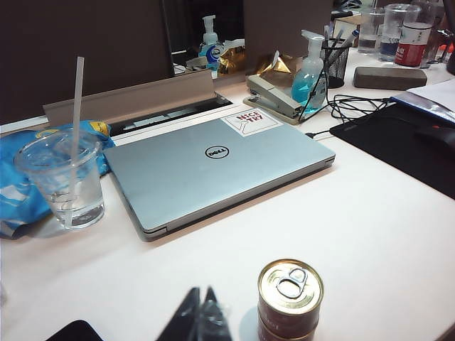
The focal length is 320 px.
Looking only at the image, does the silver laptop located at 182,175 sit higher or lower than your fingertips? higher
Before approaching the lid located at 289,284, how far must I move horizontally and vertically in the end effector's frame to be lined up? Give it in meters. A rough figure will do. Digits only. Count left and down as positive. (-0.06, 0.14)
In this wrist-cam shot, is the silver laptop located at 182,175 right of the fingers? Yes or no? no
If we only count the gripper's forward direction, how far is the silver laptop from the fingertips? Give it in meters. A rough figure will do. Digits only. 0.35
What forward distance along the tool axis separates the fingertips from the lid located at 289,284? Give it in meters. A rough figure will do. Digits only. 0.13
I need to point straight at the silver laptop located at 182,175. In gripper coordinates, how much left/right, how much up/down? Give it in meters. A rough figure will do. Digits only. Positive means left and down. (0.07, 0.16)
